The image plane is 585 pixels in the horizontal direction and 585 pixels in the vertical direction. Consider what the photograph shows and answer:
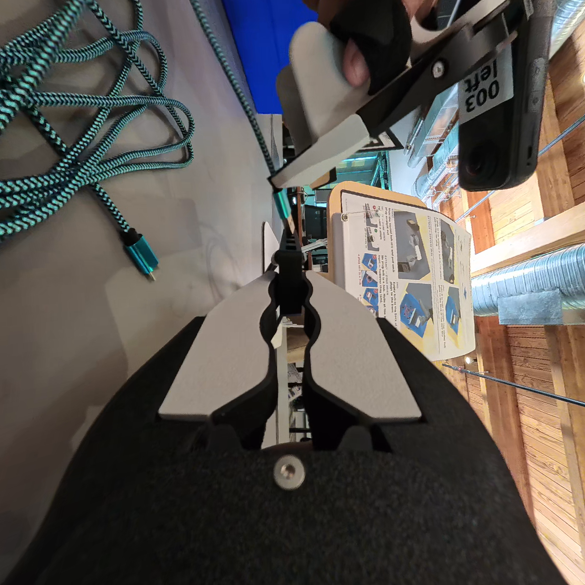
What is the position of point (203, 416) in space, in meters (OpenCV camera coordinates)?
(-0.022, 0.030, 0.062)

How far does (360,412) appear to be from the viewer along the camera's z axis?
6.4 centimetres

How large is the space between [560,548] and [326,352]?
5.163 m

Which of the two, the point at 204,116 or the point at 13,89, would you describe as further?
the point at 204,116

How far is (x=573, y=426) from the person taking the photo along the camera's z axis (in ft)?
7.854

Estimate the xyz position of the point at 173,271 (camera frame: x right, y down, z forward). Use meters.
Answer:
(-0.076, -0.013, 0.165)

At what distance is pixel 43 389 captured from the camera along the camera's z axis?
85mm

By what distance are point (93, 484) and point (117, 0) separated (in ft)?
0.657

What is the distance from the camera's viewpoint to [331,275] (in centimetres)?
40.3

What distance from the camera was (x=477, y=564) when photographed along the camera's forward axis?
0.128ft

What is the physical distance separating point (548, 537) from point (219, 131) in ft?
17.511

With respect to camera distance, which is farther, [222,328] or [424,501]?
[222,328]

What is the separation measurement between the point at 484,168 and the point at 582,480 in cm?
375.5

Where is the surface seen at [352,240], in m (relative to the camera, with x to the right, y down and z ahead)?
(0.096, -0.083, 0.417)

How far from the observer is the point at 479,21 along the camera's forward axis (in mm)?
123

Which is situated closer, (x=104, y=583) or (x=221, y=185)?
(x=104, y=583)

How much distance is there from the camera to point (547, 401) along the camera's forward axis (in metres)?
3.089

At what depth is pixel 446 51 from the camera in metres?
0.115

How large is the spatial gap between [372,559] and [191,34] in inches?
12.13

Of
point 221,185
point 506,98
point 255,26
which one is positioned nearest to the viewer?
point 506,98

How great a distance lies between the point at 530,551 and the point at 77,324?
0.450ft

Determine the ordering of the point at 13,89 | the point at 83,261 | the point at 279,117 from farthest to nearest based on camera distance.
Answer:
1. the point at 279,117
2. the point at 83,261
3. the point at 13,89

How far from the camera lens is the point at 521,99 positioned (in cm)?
15.3
